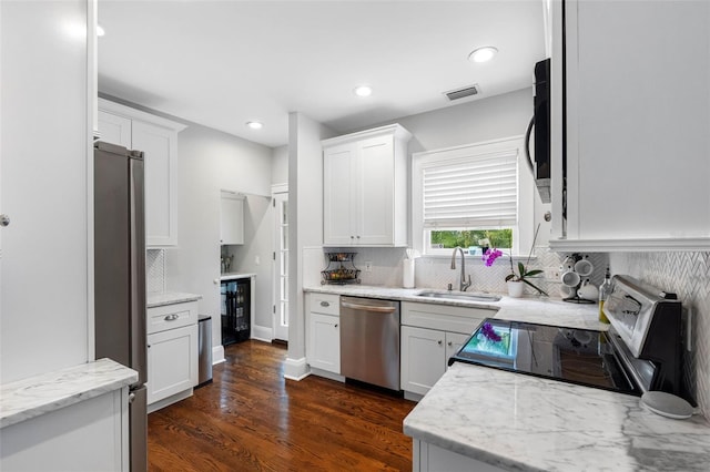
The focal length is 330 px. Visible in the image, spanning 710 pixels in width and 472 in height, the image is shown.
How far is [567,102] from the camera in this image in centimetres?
70

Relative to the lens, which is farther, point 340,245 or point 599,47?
point 340,245

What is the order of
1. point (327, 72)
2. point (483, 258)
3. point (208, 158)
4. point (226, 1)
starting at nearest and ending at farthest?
point (226, 1) → point (327, 72) → point (483, 258) → point (208, 158)

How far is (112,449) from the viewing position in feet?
3.44

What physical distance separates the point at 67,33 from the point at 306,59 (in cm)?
153

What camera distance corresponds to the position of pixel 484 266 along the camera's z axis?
3.06 metres

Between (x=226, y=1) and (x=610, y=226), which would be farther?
(x=226, y=1)

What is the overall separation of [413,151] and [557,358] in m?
2.56

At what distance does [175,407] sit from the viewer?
2.76 metres

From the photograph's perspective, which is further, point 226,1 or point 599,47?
point 226,1

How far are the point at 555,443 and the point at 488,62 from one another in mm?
2518

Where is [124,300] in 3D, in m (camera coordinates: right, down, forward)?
(-1.20, 0.34, 1.73)

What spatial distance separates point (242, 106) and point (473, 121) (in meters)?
2.23

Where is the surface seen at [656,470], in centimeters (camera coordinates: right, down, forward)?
(59, 46, 65)

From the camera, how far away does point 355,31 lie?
6.83 feet

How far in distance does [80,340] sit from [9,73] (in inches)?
34.5

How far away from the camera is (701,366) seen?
0.86 meters

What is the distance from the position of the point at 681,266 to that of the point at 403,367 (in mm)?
2195

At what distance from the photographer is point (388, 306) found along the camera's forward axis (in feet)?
9.54

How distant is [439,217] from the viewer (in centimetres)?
331

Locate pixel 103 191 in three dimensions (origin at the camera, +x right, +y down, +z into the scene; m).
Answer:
(-1.24, -0.22, 1.65)

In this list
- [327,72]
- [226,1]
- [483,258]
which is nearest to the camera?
[226,1]

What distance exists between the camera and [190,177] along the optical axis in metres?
3.65
